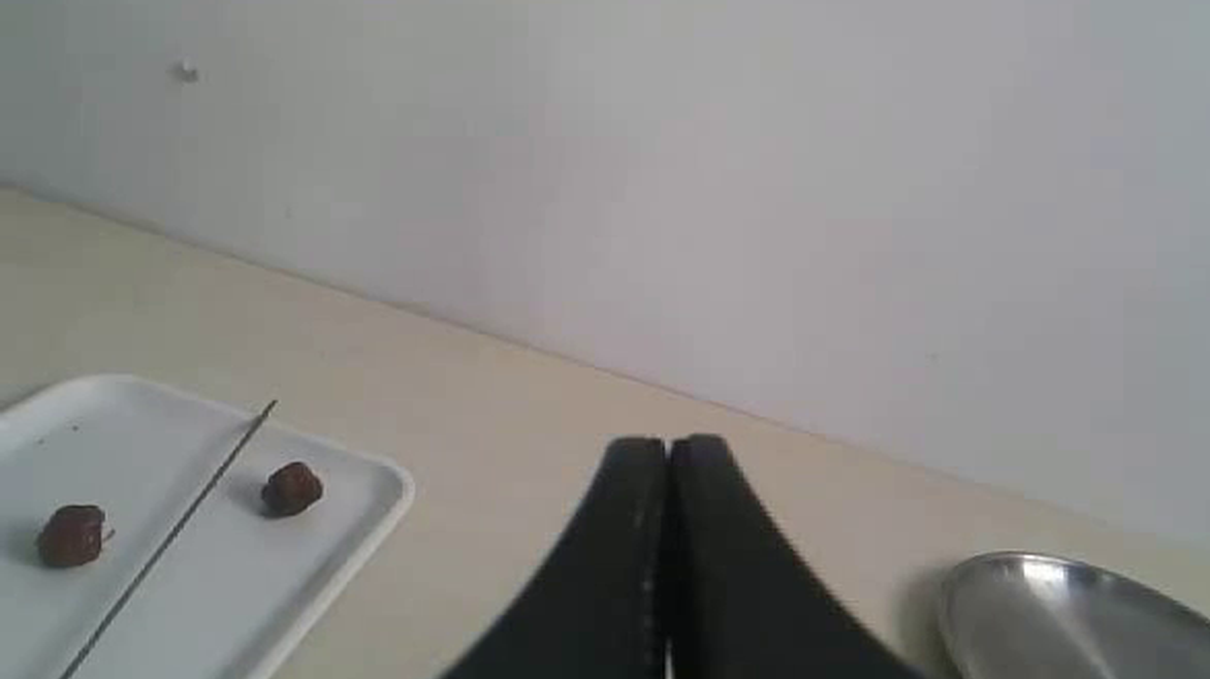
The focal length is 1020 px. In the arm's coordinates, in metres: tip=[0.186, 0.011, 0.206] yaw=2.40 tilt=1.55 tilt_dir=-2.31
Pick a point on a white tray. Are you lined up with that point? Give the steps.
White tray: at (244, 583)
Going straight down, the gripper lands: below the picture
Gap right in the picture: about -0.114 m
Gap up in the picture: about 0.248 m
Picture right, in the arm's axes = (cos(yaw), sin(yaw)) = (cos(2.40), sin(2.40)) = (-0.737, 0.675)
Picture up, in the arm's axes = (-sin(yaw), cos(yaw)) = (-0.675, -0.737)
Move = gap right * picture right + gap up * picture up = -0.114 * (-0.737, 0.675) + 0.248 * (-0.675, -0.737) = (-0.083, -0.260) m
Target = tip + move = (0.186, 0.011) + (-0.083, -0.260) = (0.103, -0.249) m
Distance to move = sqrt((-0.083)^2 + (-0.260)^2) = 0.273 m
Lined up (within 0.02 m)? 0.273 >= 0.02, so no
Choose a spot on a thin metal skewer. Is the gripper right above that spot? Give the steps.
Thin metal skewer: at (67, 675)
Going straight down, the gripper lands: below the picture
Gap right in the picture: about -0.154 m
Gap up in the picture: about 0.183 m
Picture right, in the arm's axes = (cos(yaw), sin(yaw)) = (cos(2.40), sin(2.40)) = (-0.737, 0.675)
Picture up, in the arm's axes = (-sin(yaw), cos(yaw)) = (-0.675, -0.737)
Move = gap right * picture right + gap up * picture up = -0.154 * (-0.737, 0.675) + 0.183 * (-0.675, -0.737) = (-0.010, -0.239) m
Target = tip + move = (0.186, 0.011) + (-0.010, -0.239) = (0.176, -0.228) m
Distance to move = sqrt((-0.010)^2 + (-0.239)^2) = 0.239 m
Lined up (within 0.02 m)? 0.239 >= 0.02, so no
